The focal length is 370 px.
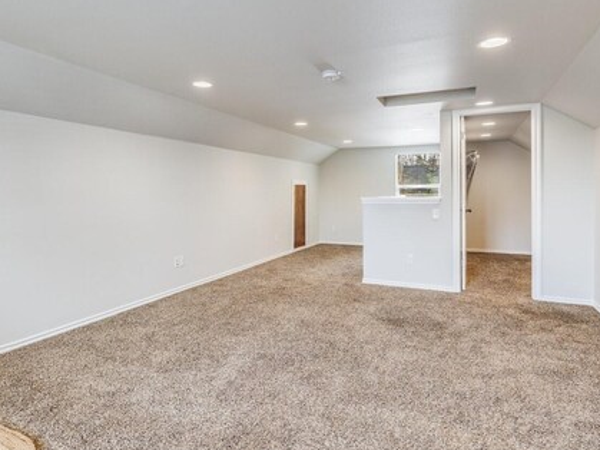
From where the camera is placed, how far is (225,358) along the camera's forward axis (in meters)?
3.00

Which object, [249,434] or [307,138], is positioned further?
[307,138]

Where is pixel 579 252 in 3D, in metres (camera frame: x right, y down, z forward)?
(3.17, 0.30, 4.40)

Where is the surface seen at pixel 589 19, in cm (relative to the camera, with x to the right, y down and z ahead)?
(164, -117, 210)

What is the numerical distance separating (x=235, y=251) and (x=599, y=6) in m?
5.25

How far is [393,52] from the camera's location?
8.45 feet

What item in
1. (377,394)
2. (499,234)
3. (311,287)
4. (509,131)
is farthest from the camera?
(499,234)

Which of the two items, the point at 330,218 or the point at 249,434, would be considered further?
the point at 330,218

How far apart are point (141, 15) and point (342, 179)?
7192mm

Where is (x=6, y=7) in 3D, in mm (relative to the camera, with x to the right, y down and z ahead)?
(-1565, -1157, 1841)

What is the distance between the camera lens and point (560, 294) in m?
4.51

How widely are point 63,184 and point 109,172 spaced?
1.77 feet

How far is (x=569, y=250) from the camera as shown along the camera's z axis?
175 inches

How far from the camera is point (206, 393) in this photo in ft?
8.16

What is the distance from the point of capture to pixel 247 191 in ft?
21.1

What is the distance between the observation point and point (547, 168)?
174 inches

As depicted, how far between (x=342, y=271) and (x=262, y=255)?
1.61m

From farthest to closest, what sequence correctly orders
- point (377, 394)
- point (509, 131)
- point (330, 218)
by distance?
point (330, 218) > point (509, 131) > point (377, 394)

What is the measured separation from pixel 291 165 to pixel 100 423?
6.26m

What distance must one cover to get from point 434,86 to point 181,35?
2.45 metres

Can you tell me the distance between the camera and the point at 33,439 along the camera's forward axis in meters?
2.02

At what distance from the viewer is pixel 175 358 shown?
3.00 metres

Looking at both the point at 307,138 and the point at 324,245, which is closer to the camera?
the point at 307,138
